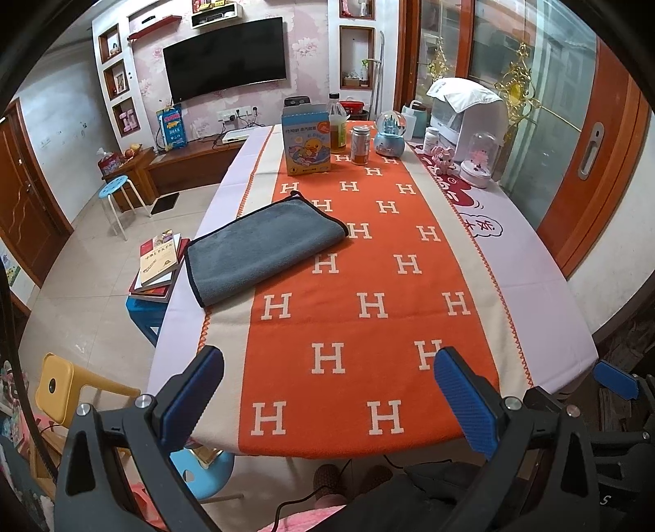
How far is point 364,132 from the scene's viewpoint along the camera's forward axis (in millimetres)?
607

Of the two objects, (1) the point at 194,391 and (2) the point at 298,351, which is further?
(2) the point at 298,351

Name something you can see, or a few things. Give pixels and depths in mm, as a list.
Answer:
- jar [360,145]: 637 mm
- grey towel [262,252]: 446 mm
- orange H-pattern runner [369,287]: 412 mm
- snow globe [391,135]: 674 mm
- blue duck box [306,141]: 577 mm
- white appliance [467,111]: 558 mm

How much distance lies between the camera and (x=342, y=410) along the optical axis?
0.29 m

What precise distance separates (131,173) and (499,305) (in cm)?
268.5

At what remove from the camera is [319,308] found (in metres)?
0.39

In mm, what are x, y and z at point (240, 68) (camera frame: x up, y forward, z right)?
(1780, 1500, -725)

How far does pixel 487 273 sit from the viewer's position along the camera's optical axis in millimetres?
425

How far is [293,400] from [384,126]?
76.7 cm

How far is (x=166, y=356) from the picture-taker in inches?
13.08

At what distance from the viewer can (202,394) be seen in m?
0.08

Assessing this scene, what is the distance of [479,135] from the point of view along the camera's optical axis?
1.793ft

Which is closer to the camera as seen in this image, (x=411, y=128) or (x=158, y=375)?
(x=158, y=375)

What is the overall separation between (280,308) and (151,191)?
95.18 inches

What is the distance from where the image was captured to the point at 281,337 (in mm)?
358

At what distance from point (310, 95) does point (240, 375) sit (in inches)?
91.42

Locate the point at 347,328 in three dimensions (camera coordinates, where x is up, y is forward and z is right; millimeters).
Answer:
(-76, 365, 32)
